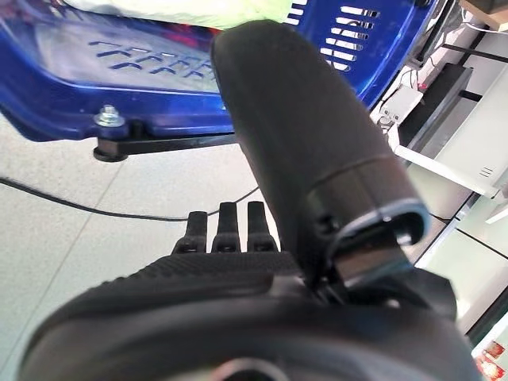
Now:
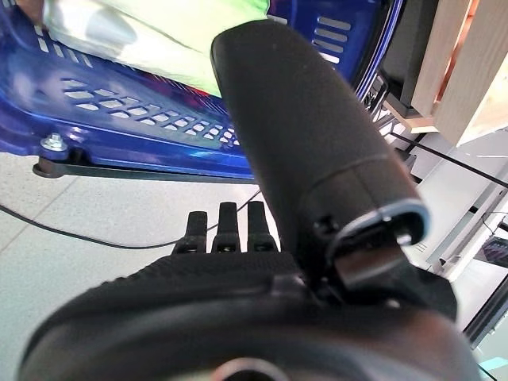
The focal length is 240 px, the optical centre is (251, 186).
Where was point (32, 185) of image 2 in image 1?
[85, 175]
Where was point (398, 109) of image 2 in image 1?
[480, 4]
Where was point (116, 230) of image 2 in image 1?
[170, 205]
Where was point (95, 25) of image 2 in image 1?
out of view
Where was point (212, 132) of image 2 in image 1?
hidden
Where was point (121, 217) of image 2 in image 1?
[171, 192]
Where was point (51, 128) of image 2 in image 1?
[100, 100]
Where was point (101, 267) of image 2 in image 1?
[164, 241]
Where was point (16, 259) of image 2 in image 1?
[90, 247]
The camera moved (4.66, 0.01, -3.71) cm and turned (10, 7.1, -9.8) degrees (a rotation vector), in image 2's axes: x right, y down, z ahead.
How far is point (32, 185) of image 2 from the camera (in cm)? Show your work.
In image 1: (85, 175)
Lens distortion: small
With the camera's turn undone = (85, 175) rotated by (-10, -7.1, 9.8) degrees = (39, 184)
Disparity in x = 39 - 32 = 7 px, too small to triangulate
Depth: about 46.3 cm
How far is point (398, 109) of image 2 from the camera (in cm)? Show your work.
In image 1: (480, 4)
Lens distortion: too large to triangulate
Depth: about 49.0 cm
